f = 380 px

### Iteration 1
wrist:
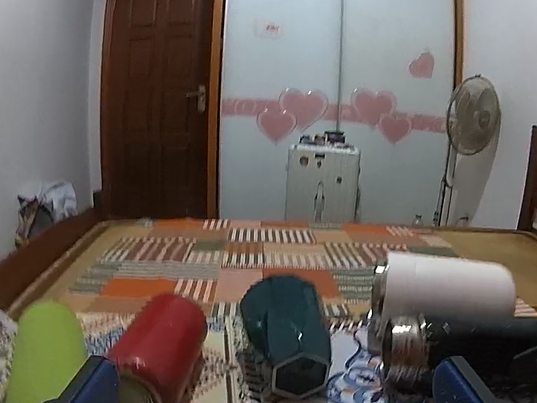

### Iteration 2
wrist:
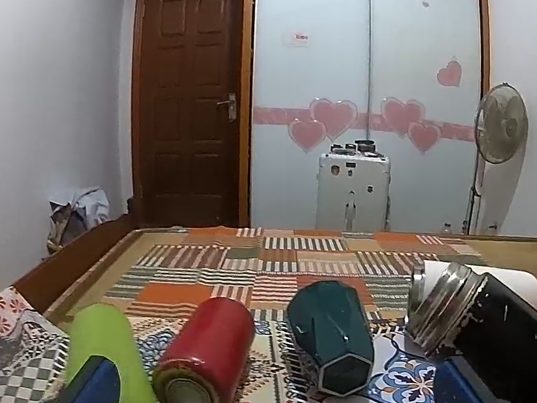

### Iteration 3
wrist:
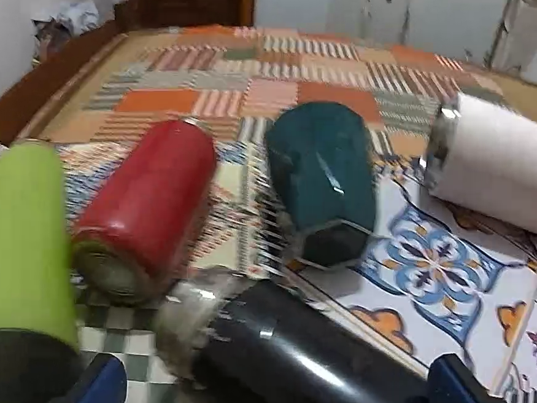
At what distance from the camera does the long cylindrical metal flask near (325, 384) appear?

4.3 in

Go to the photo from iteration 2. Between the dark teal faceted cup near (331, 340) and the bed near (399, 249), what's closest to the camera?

the dark teal faceted cup

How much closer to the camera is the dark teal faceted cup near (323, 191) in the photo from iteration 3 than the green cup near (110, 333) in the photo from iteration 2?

2.9 in

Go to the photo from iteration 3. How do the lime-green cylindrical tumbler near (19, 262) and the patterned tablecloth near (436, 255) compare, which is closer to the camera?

the lime-green cylindrical tumbler

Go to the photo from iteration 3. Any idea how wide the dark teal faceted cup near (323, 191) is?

2.3 in

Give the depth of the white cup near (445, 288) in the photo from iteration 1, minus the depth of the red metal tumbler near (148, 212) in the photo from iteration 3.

5.1 in

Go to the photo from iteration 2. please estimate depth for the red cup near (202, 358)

9.6 in

